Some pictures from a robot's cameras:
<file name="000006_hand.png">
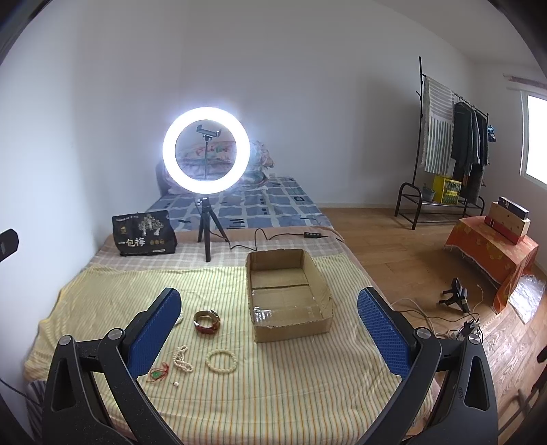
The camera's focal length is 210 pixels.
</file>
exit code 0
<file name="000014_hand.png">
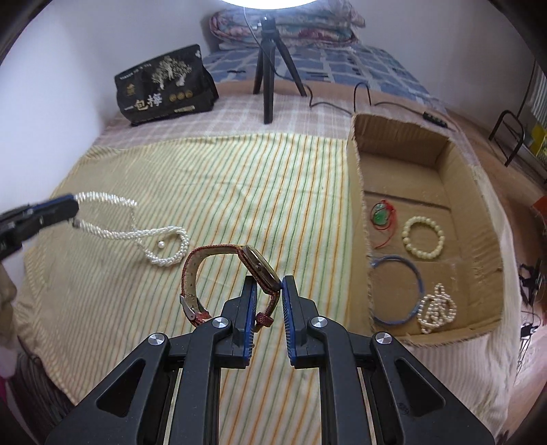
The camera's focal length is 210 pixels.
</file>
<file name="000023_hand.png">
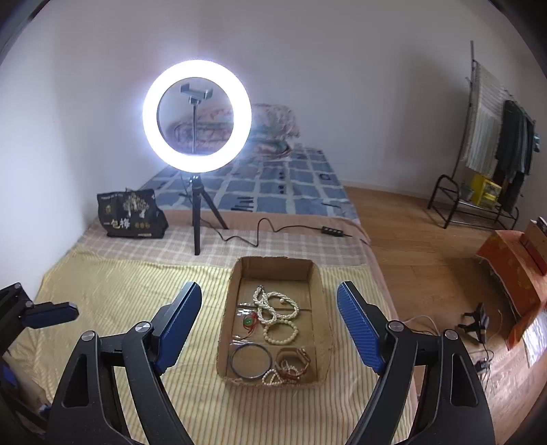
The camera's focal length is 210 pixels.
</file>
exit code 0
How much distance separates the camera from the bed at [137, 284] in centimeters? 42.3
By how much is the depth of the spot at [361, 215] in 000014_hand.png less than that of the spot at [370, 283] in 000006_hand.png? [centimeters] 38.1
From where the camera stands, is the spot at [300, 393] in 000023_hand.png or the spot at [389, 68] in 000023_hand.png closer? spot at [300, 393] in 000023_hand.png
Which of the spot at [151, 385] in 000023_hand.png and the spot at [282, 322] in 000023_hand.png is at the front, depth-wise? spot at [151, 385] in 000023_hand.png
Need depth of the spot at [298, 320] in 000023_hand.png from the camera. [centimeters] 38.3
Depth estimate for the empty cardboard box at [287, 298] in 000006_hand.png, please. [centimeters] 50.2
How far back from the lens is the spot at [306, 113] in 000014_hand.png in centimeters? 34.0
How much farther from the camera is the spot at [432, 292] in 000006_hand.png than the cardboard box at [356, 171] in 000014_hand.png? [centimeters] 71.1
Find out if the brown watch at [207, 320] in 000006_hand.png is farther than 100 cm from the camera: No
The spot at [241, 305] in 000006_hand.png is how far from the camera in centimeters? 48.0
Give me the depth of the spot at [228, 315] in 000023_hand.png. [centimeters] 34.7
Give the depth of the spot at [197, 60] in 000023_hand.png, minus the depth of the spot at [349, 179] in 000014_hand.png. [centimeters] 6.2
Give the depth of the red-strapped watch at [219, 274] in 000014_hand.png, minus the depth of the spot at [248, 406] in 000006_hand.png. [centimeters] -5.4
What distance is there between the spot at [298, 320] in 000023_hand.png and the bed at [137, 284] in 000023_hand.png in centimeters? 38.1
